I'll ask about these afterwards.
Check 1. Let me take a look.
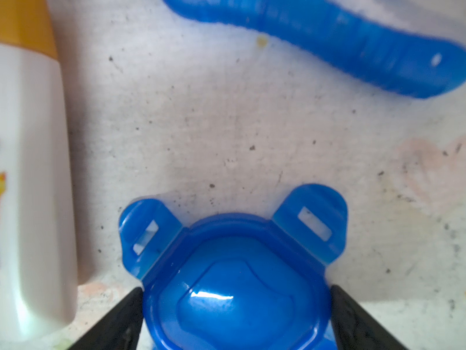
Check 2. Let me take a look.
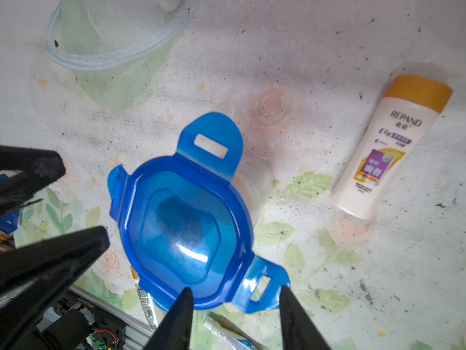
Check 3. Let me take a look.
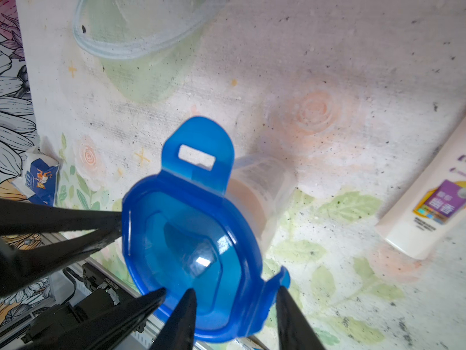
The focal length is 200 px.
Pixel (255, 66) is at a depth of 0.202 metres.
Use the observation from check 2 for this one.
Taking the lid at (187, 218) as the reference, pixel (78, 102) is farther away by 0.210 metres.
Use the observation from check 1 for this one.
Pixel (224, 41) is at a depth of 0.075 metres.
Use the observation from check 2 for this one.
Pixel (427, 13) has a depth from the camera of 0.169 metres.
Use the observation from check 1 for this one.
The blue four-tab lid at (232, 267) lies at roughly 0.081 metres from the camera.
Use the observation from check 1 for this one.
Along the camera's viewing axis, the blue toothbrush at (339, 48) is 0.064 metres out.
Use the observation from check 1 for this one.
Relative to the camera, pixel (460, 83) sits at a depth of 0.063 metres.
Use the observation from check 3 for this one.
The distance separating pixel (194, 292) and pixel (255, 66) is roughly 0.194 metres.
